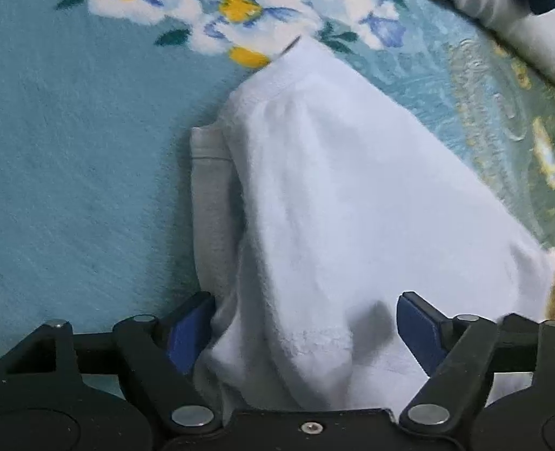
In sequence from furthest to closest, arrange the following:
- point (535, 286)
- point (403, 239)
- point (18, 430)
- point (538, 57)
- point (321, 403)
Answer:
point (538, 57) → point (535, 286) → point (403, 239) → point (321, 403) → point (18, 430)

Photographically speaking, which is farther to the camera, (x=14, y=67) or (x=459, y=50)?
(x=459, y=50)

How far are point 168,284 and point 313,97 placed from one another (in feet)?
0.313

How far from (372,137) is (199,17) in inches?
4.16

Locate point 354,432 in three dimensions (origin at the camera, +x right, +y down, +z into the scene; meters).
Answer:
(0.012, 0.034, 0.058)

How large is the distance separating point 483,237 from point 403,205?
59 millimetres

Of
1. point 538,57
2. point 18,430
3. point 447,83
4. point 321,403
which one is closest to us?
point 18,430

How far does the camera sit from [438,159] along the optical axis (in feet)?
0.641

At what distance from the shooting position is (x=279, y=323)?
12.7cm

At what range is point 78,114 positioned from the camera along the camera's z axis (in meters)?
0.144

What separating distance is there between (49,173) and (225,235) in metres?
0.073

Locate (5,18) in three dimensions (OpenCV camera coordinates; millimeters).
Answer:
(-120, -85, 127)

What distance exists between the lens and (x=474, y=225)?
7.72 inches

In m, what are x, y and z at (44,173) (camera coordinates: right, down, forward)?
(-0.089, -0.018, 0.134)

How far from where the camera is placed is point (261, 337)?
133 millimetres

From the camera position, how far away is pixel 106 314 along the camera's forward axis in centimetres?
13.9

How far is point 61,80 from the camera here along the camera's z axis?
0.141 meters

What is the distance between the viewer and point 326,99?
0.165 metres

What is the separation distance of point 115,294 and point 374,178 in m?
0.117

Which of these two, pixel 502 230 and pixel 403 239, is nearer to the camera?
pixel 403 239

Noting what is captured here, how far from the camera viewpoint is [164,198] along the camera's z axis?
0.520 feet

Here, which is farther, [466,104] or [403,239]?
[466,104]

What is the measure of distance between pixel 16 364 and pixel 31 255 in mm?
62
